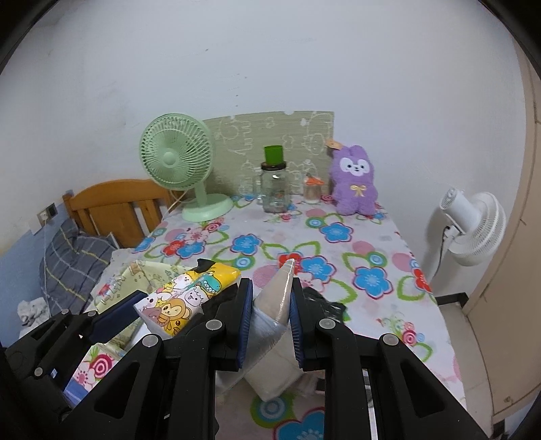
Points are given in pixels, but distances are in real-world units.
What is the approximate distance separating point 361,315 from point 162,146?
1.824ft

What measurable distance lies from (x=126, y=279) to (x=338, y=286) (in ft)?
1.184

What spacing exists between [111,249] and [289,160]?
3.030ft

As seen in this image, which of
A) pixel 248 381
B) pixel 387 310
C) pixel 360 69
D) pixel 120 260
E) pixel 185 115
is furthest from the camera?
pixel 120 260

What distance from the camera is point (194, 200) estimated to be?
68.9cm

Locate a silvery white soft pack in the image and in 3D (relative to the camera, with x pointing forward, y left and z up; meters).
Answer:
(276, 301), at (0.103, -0.004, -0.036)

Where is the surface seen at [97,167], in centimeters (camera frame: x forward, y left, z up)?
(73.5, 85.1, 32.1)

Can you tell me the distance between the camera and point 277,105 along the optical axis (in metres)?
0.560

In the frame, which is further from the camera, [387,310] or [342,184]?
[342,184]

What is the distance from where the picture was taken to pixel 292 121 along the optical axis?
22.95 inches

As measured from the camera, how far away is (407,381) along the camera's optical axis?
4.8 centimetres

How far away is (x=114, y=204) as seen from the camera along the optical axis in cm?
79.9

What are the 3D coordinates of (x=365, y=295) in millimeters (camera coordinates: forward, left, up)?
(322, -168, -111)

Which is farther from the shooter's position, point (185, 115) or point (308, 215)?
point (308, 215)

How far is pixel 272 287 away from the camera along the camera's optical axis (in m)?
0.109

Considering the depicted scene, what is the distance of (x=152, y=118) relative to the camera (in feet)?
1.993

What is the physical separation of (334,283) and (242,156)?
0.510 meters

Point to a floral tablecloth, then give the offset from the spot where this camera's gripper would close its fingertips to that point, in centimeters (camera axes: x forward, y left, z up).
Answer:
(338, 250), offset (30.5, -15.0, -0.5)

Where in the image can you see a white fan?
(473, 223)

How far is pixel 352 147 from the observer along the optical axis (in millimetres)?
581
